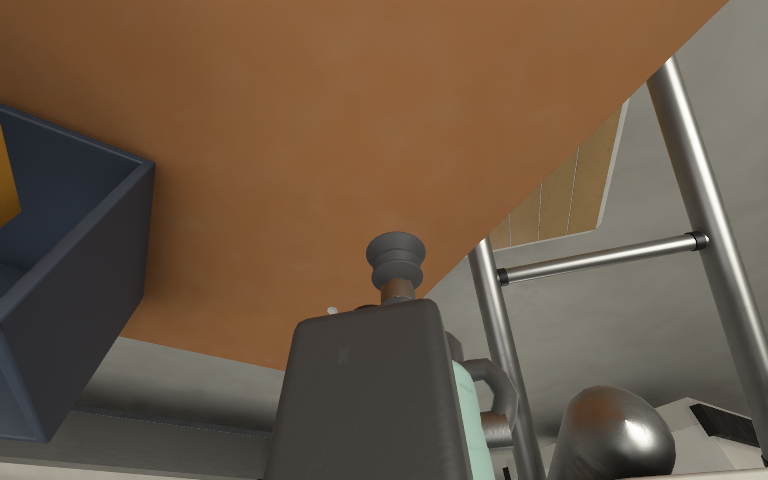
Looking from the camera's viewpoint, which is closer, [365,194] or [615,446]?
[615,446]

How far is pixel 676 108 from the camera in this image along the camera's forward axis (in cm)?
61.5

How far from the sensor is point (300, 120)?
23.9 cm

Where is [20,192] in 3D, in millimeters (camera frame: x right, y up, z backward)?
(-300, 39, -267)

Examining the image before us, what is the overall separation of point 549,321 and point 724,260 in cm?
128.7

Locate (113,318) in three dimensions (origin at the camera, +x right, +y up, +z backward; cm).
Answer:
(-25.2, -7.3, -30.2)

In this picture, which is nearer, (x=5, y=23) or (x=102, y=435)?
(x=5, y=23)

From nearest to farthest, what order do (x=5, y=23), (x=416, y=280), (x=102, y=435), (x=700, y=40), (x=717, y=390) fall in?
1. (x=416, y=280)
2. (x=5, y=23)
3. (x=700, y=40)
4. (x=102, y=435)
5. (x=717, y=390)

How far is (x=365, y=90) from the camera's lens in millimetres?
225

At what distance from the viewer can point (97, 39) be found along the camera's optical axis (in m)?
0.202

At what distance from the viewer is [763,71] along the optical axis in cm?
91.7

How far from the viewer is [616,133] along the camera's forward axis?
2.910ft

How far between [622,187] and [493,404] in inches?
55.00

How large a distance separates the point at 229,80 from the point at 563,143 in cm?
25.1

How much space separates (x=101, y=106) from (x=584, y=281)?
69.63 inches

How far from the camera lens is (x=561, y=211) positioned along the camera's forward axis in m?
1.067

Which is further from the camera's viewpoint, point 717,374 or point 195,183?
point 717,374

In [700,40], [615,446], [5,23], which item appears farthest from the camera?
[700,40]

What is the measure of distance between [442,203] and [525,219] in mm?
900

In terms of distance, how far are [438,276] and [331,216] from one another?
5.51 inches

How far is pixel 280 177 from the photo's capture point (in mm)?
271

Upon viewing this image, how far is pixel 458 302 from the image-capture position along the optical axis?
163.4 cm

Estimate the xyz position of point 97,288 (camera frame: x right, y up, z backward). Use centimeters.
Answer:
(-21.4, -3.6, -24.2)
